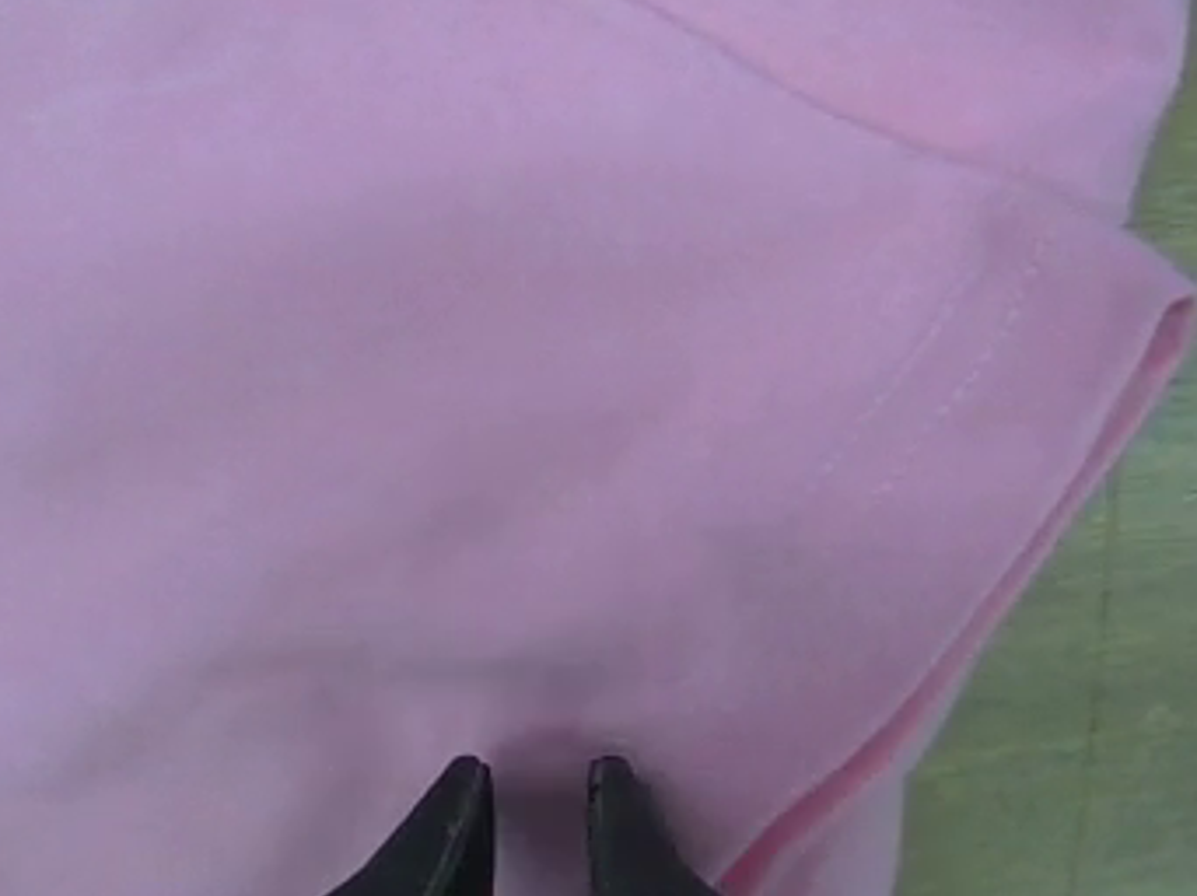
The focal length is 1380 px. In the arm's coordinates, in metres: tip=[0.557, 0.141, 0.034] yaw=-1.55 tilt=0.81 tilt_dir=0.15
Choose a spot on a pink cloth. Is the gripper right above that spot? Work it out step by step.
Pink cloth: pixel (180, 302)
Spot straight below the gripper: (543, 780)
Error right in the picture ≈ -0.039 m
Error up in the picture ≈ 0.054 m
Picture right, in the arm's axes = (cos(yaw), sin(yaw)) = (cos(-1.55), sin(-1.55)) = (0.021, -1.000)
Picture up, in the arm's axes = (-sin(yaw), cos(yaw)) = (1.000, 0.021)
Move = error right * picture right + error up * picture up = -0.039 * (0.021, -1.000) + 0.054 * (1.000, 0.021) = (0.053, 0.040) m
Target = tip + move = (0.557, 0.141) + (0.053, 0.040) = (0.610, 0.181) m
Distance to move = sqrt(0.053^2 + 0.040^2) = 0.066 m
Lined up (within 0.02 m)? 0.066 >= 0.02, so no
